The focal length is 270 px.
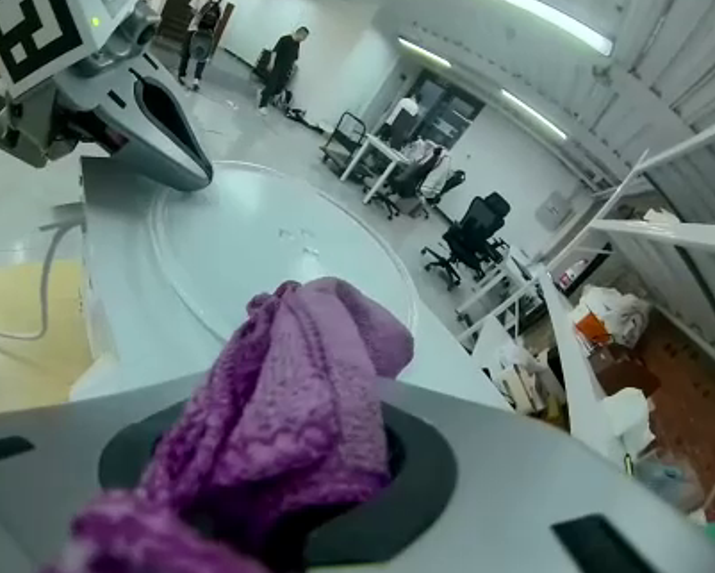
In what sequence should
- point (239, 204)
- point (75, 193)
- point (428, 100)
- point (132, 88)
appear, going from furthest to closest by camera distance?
point (428, 100) → point (75, 193) → point (239, 204) → point (132, 88)

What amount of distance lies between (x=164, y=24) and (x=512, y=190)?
26.320 ft

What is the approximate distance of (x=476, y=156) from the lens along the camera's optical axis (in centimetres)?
536.2

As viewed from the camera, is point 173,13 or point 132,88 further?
point 173,13

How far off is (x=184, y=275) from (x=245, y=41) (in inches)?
294.88

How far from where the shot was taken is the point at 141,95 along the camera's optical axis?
0.350 ft

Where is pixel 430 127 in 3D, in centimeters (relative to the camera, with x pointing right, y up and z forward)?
(186.6, 355.7, 566.5)

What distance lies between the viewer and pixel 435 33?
357.7 centimetres

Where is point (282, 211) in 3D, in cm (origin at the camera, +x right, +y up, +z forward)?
(-7.1, 7.2, 24.5)

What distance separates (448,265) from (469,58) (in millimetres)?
3646

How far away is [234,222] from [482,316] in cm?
371.4

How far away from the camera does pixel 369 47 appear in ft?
12.893

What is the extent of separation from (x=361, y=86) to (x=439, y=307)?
4.606 m

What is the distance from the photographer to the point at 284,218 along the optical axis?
0.786ft

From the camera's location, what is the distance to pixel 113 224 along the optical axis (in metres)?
0.119

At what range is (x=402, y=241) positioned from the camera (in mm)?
3529

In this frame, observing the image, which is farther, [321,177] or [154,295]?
[321,177]

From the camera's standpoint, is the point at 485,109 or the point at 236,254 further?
the point at 485,109

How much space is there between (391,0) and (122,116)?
5.493 m

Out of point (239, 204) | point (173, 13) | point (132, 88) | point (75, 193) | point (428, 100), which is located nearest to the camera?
point (132, 88)

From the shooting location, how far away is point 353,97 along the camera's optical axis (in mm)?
4740

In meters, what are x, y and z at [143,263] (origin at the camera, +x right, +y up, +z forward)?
(-0.121, 0.009, 0.122)

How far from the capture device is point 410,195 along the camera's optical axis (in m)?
3.713
